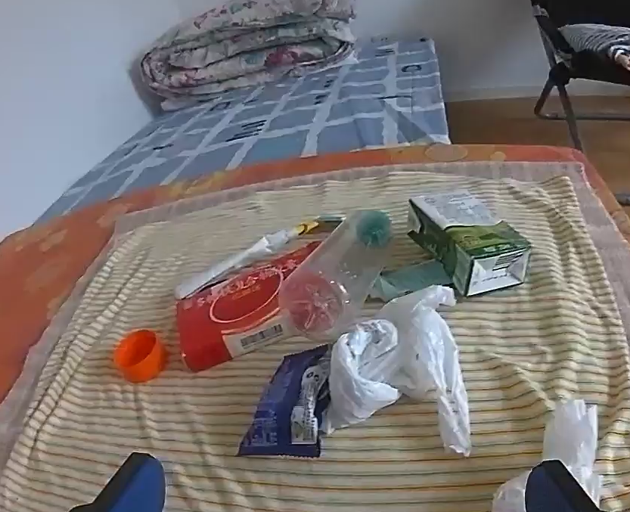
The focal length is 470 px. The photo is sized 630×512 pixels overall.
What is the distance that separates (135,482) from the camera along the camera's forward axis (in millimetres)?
92

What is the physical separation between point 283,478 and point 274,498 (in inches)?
0.61

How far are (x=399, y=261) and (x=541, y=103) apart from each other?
1240 millimetres

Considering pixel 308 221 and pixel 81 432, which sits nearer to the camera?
pixel 81 432

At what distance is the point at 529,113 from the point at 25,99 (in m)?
1.683

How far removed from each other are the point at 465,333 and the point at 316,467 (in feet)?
0.514

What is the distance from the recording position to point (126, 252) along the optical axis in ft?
1.933

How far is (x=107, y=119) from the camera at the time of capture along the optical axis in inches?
53.97

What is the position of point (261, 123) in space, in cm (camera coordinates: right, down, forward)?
(-12.8, -31.5, 106.9)

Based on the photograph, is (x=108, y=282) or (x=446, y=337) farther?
(x=108, y=282)

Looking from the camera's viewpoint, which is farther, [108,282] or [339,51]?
[339,51]

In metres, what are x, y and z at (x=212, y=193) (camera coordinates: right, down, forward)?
(-0.145, -0.091, 0.652)

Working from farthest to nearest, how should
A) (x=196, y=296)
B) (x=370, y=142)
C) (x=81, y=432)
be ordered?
(x=370, y=142), (x=196, y=296), (x=81, y=432)

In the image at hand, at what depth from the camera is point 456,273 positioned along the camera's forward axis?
0.373 m

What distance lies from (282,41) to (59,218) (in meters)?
0.913

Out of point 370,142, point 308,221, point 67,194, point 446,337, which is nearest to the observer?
point 446,337

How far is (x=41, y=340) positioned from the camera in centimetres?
49.4

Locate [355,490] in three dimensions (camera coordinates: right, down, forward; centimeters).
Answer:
(2.4, 14.5, 26.2)

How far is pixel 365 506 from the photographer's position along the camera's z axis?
9.94 inches

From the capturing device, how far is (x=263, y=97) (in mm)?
1320

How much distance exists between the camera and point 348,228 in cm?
45.6

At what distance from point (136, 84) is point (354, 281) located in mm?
1458

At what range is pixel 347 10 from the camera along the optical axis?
1322 millimetres
